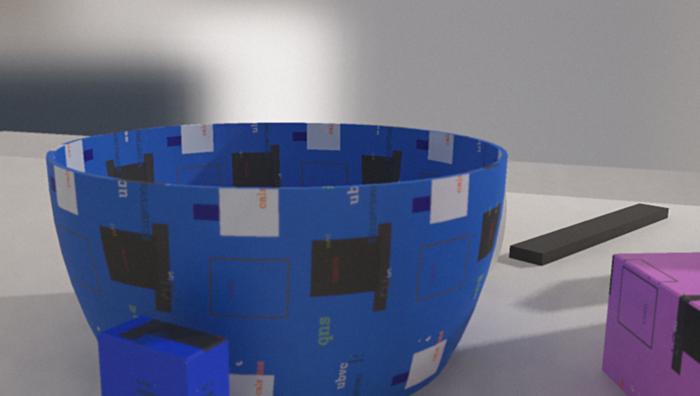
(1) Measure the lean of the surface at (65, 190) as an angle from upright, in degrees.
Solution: 1
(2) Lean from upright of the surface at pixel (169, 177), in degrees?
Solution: 7
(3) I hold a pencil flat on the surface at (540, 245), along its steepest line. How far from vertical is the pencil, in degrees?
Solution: 90
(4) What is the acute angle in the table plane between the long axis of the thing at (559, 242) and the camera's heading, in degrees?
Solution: 46
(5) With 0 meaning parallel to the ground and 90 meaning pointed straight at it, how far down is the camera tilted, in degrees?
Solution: 12
